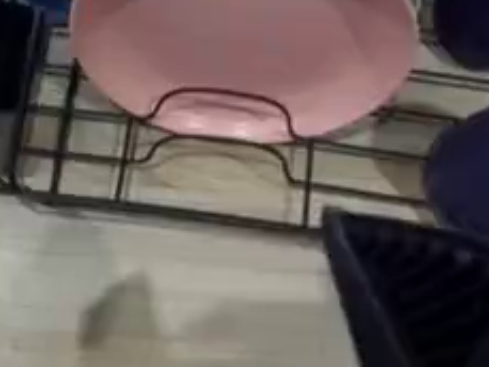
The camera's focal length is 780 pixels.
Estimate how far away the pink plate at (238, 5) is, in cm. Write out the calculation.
Actual size ≈ 17.0 cm
Edge pixels: (74, 8), (416, 45)
Size in the image = √((416 - 74)² + (45 - 8)²) = 344 px
Distance from the camera = focal length · actual size / size in the image = 780 · 17.0 / 344 = 38.5 cm
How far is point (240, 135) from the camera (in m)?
0.465
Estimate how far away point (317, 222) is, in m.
0.465
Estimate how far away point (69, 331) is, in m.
0.451
